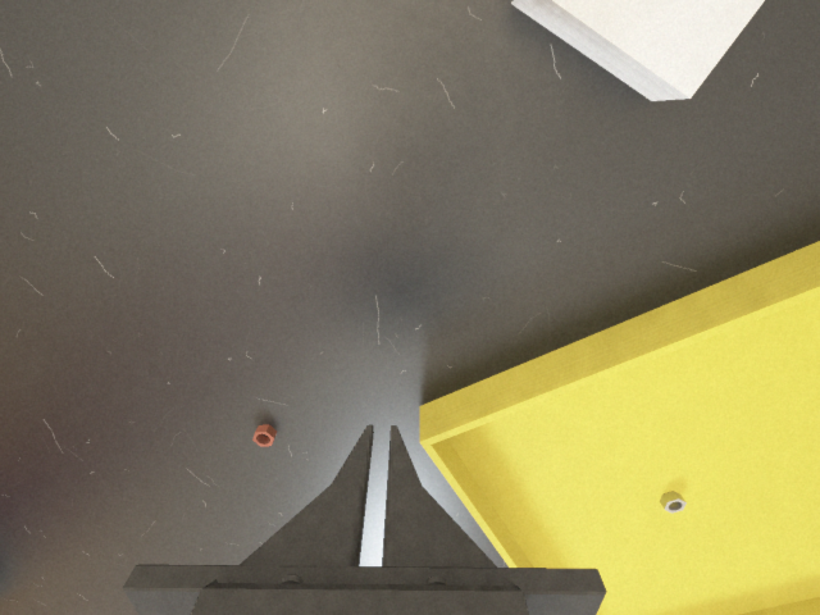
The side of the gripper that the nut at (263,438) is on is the left.
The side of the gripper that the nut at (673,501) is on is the right.
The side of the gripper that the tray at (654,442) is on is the right.
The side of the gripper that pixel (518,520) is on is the right.
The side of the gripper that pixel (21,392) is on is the left.
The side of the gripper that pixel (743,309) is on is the right.
